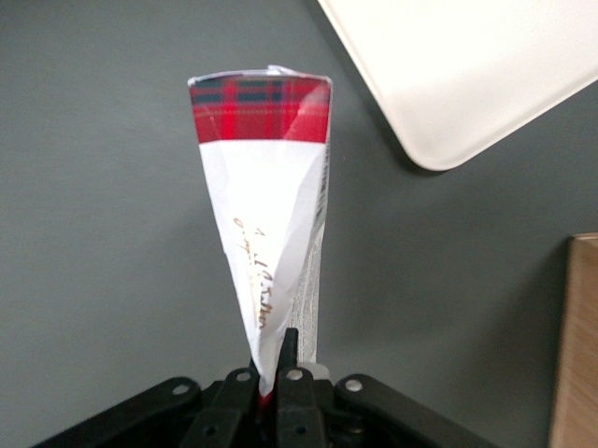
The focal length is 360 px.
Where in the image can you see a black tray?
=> Black tray not found.
Can you tell if the tray at <466, 75> is more than 0.1m away from the camera?
=> Yes.
Locate any box and estimate the distance from the camera (meters).
=> <266, 215>, 0.12m
